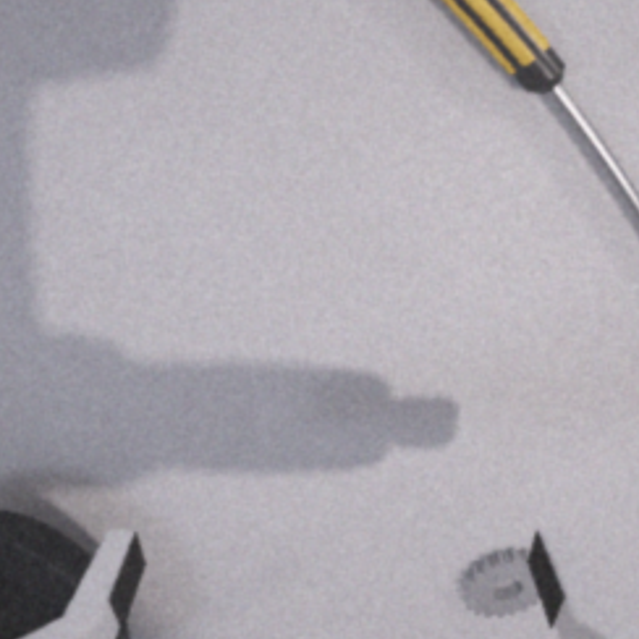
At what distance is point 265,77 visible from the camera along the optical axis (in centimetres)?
14.8

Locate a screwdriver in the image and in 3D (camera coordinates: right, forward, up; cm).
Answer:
[509, 40], at (4.7, 12.7, 7.2)

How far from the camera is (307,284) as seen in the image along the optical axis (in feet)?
0.56

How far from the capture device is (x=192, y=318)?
176mm

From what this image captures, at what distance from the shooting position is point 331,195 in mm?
160

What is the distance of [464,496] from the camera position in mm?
197

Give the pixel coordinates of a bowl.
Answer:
(6, 582)

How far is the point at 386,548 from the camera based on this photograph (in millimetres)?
209

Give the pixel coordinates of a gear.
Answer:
(491, 574)

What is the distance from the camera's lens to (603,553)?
0.677 feet
